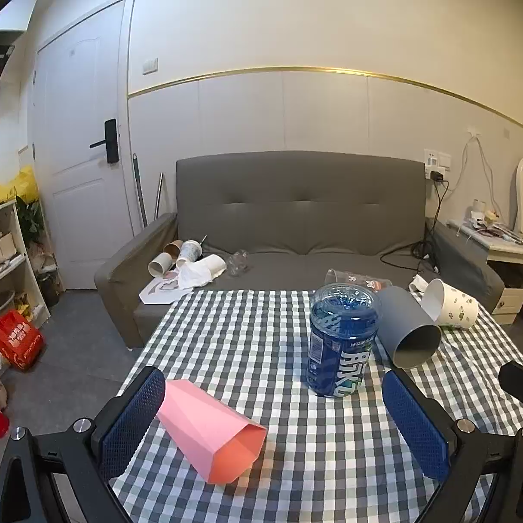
In the depth comparison of the paper cup at (451,307) and the blue bottle, the closer one is the blue bottle.
To grasp the blue bottle, the gripper must open about 59 millimeters.
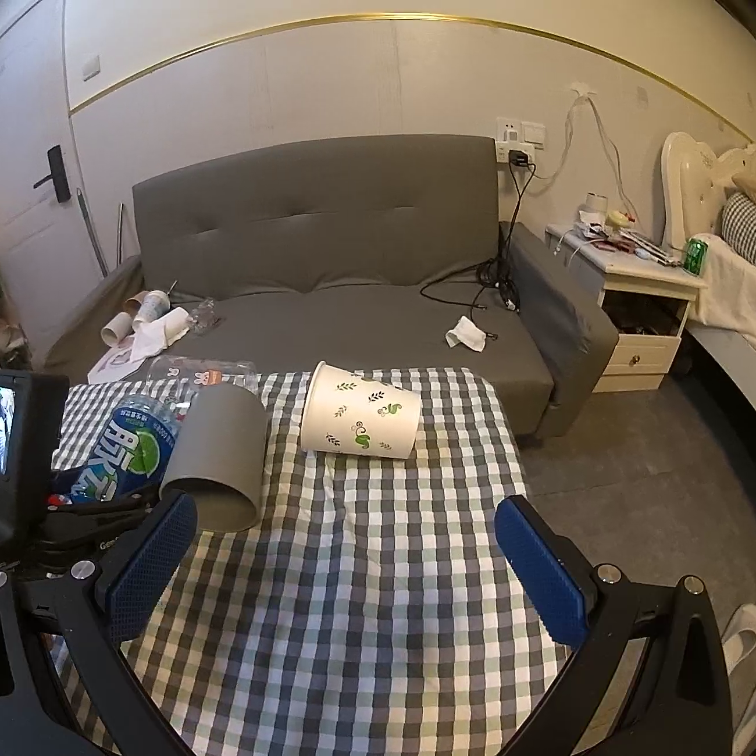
In the depth comparison of the nightstand and the paper cup at (352,413), the closer one is the paper cup.
To grasp the paper cup at (352,413), the gripper must open about 57 millimeters.
